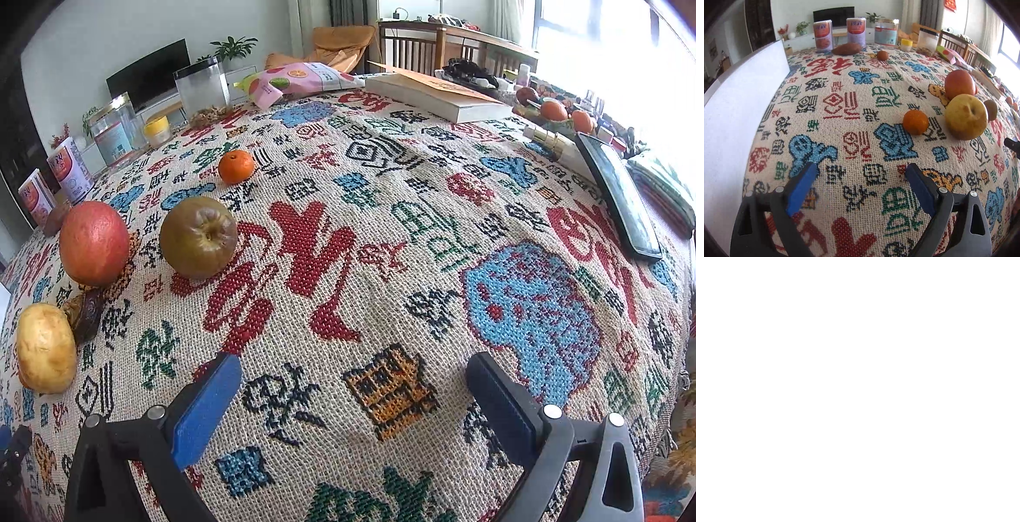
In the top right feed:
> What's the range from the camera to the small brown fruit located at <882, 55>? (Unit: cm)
26.7 centimetres.
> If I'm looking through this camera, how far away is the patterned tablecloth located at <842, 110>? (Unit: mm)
162 millimetres.
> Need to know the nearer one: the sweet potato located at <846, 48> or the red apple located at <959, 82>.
The red apple.
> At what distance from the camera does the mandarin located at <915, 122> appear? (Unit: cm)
12.6 centimetres.
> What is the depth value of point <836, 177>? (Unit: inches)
4.3 inches.
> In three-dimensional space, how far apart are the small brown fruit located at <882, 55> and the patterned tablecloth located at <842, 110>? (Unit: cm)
21.4 centimetres.
